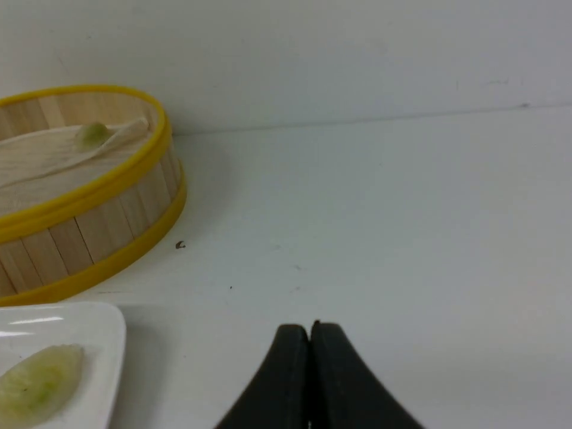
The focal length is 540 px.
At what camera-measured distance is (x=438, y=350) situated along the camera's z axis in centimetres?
30.7

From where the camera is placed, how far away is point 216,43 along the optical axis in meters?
0.557

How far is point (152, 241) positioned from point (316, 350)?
0.351 m

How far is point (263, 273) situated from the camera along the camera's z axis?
0.385 meters

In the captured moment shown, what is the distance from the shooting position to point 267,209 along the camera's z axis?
45.6 cm

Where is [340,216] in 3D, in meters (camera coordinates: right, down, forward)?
(0.044, 0.002, 0.432)

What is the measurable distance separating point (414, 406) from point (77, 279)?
0.256 metres

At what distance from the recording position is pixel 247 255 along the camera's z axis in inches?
15.97

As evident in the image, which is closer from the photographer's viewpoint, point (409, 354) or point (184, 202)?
point (409, 354)

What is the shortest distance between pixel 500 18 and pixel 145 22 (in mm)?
347

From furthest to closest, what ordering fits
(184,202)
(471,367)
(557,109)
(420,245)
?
(557,109) > (184,202) > (420,245) > (471,367)

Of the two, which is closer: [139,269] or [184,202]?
[139,269]

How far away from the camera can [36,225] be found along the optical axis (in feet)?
1.208

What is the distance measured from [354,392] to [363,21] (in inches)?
19.69

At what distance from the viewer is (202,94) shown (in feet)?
1.945

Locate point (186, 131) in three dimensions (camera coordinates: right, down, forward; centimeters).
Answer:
(-11.4, -9.5, 62.1)

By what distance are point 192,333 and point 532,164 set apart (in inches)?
12.37

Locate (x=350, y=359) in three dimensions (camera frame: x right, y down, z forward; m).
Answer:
(0.011, 0.026, 0.096)

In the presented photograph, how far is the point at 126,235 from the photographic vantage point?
0.414 metres

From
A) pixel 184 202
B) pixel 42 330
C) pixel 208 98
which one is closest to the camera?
pixel 42 330

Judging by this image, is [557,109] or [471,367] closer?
[471,367]

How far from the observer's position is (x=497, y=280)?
1.137ft

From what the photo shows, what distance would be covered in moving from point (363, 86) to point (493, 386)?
1.206 ft
